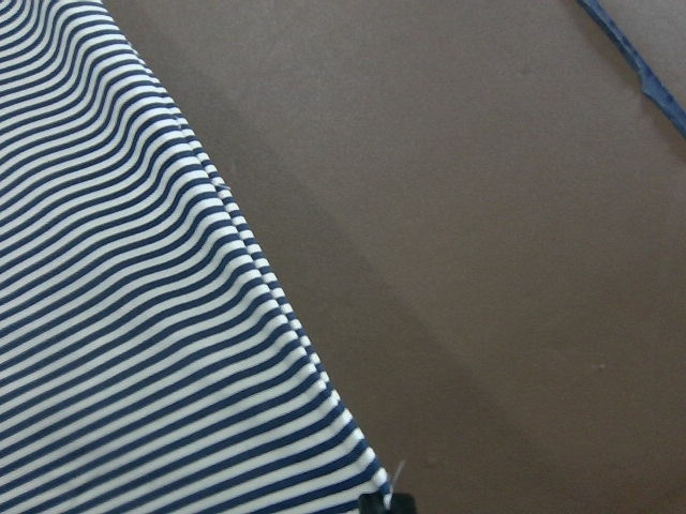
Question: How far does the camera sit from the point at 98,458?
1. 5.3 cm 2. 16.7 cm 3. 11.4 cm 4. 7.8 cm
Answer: 2.

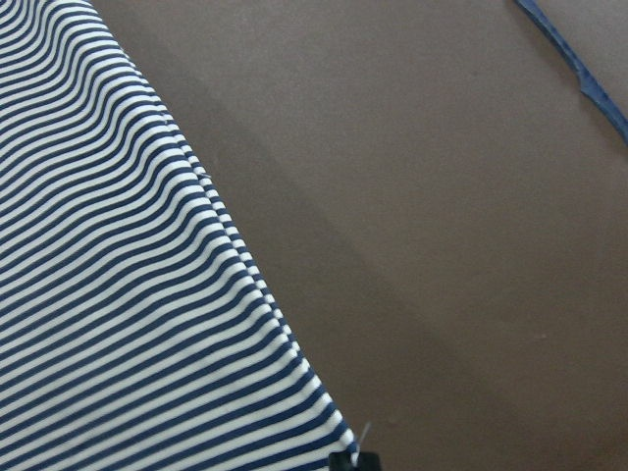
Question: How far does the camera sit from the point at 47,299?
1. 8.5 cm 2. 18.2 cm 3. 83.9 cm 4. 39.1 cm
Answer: 2.

